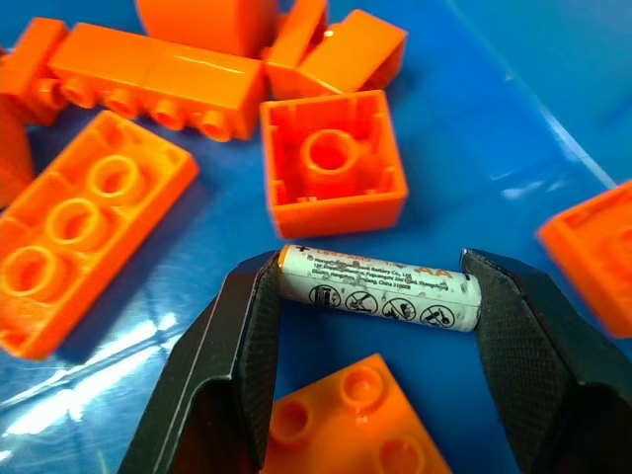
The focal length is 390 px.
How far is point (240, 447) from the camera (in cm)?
6.8
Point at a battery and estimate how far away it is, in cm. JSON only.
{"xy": [422, 295], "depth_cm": 9.2}
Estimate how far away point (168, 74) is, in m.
0.11
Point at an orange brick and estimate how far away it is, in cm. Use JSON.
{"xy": [75, 226], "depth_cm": 10.1}
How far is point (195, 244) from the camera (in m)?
0.11
